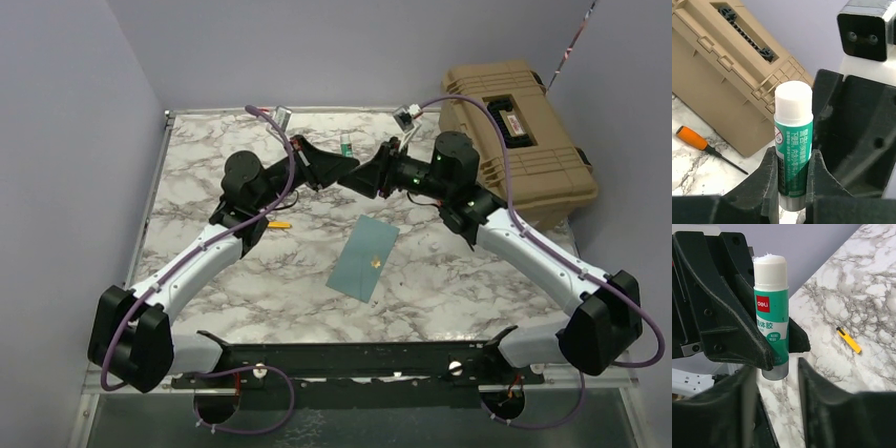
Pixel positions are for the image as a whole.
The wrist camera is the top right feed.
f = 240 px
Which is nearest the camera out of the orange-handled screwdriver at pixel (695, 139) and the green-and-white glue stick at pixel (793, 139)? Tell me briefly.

The green-and-white glue stick is nearer.

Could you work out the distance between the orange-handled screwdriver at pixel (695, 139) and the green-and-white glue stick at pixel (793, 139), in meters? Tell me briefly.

About 0.445 metres, straight-line.

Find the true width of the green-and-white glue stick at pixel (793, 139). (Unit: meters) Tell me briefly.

Looks like 0.019 metres.

